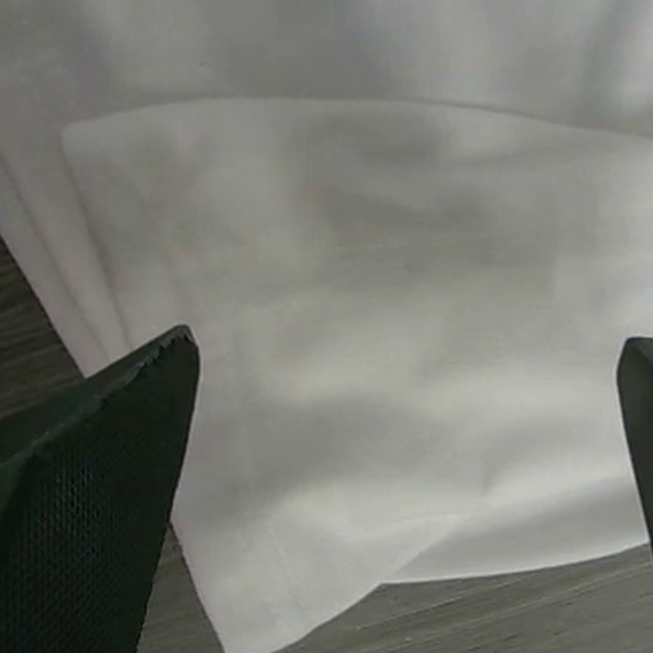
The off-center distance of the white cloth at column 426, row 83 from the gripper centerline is 0.3 cm right.
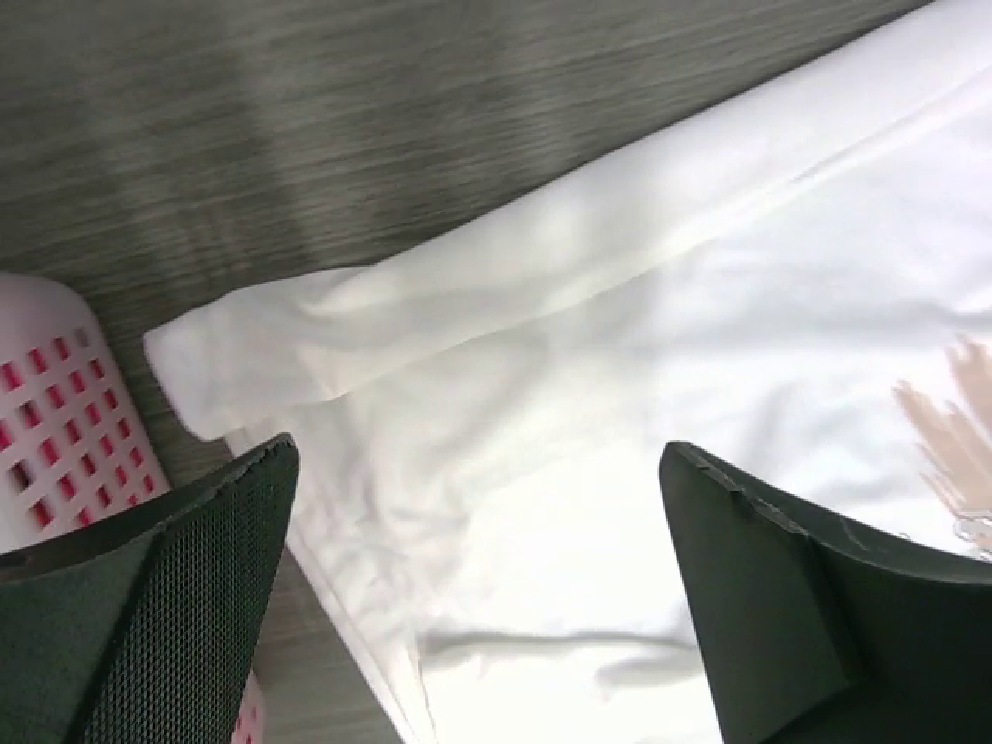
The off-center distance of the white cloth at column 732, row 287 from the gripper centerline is 8.0 cm right.
